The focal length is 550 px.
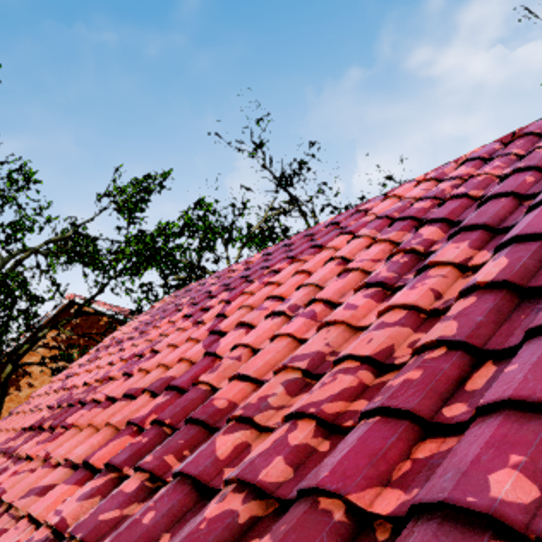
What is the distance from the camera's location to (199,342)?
5950 millimetres

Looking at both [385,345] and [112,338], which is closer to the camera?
[385,345]

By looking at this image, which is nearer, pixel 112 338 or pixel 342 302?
pixel 342 302

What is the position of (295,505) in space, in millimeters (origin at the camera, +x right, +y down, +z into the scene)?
(97, 919, 2044)

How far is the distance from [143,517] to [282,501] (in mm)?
824

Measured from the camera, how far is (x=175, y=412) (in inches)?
155

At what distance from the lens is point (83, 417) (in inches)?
218

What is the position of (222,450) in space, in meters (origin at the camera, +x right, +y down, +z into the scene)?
(-0.27, 0.99, 2.87)

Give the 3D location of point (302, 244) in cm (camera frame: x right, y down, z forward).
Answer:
(41, -31, 796)

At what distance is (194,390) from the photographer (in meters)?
4.18

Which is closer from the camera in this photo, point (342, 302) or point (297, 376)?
point (297, 376)

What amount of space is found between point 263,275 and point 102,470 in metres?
3.94

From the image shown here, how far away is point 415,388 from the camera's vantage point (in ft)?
7.63

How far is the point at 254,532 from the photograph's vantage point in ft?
7.01

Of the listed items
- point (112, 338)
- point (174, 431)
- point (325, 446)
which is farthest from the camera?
point (112, 338)

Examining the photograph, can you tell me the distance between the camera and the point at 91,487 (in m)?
3.46

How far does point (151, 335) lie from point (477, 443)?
21.7 ft

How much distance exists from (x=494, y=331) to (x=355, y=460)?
96 cm

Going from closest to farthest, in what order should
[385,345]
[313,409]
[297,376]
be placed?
[313,409] → [385,345] → [297,376]

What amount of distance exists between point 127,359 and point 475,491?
6.49 meters

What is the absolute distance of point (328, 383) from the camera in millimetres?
2854

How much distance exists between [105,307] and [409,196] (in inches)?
815

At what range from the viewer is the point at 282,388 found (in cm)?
323
